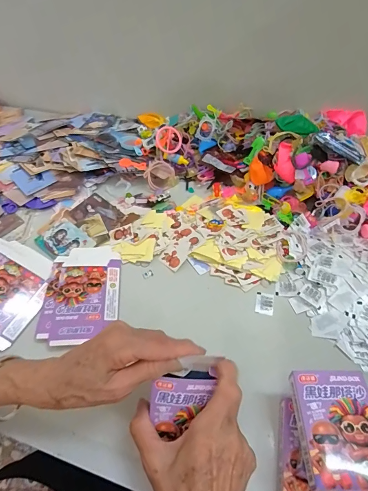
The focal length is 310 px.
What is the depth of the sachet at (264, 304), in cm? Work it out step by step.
Endpoints: (264, 293), (264, 314)
Actual size ≈ 3.0 cm
Apparent size = 314 − 293 = 21 px
Depth = focal length × actual size / apparent size = 310 × 3.0 / 21 = 44.3 cm
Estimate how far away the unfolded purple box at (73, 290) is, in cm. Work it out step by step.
Endpoints: (78, 248), (78, 344)
Actual size ≈ 13.6 cm
Apparent size = 344 − 248 = 96 px
Depth = focal length × actual size / apparent size = 310 × 13.6 / 96 = 43.9 cm
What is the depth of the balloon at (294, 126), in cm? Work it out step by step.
Endpoints: (275, 120), (319, 129)
Actual size ≈ 7.6 cm
Apparent size = √((319 − 275)² + (129 − 120)²) = 45 px
Depth = focal length × actual size / apparent size = 310 × 7.6 / 45 = 52.4 cm
